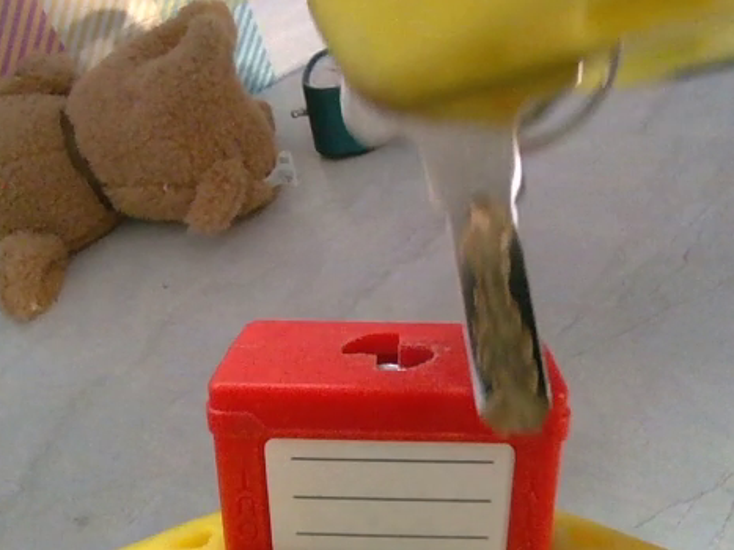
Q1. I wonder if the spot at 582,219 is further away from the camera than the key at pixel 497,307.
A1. Yep

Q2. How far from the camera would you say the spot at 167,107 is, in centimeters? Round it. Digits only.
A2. 39

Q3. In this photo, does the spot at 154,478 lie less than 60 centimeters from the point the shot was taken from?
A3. Yep

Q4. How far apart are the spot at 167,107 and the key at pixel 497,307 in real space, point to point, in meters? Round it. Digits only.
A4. 0.37

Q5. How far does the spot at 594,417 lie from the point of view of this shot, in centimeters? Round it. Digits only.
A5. 26

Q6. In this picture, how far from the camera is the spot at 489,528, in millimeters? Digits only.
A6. 66

